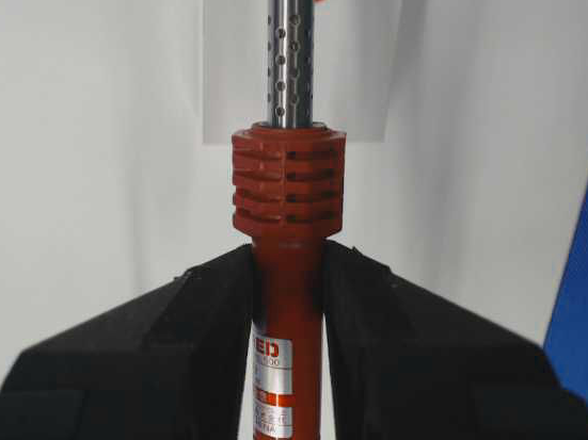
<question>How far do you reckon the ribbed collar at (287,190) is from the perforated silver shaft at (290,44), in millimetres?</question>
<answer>30 mm</answer>
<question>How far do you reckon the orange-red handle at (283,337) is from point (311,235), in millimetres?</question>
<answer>24 mm</answer>
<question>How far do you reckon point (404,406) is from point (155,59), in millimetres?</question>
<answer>168 mm</answer>
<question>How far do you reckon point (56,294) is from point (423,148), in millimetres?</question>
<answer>142 mm</answer>
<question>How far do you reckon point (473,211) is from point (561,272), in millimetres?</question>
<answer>52 mm</answer>
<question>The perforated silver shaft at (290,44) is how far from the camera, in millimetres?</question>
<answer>144 mm</answer>
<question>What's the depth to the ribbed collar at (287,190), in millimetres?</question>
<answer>146 mm</answer>
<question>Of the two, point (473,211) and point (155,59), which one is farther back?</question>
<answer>point (473,211)</answer>
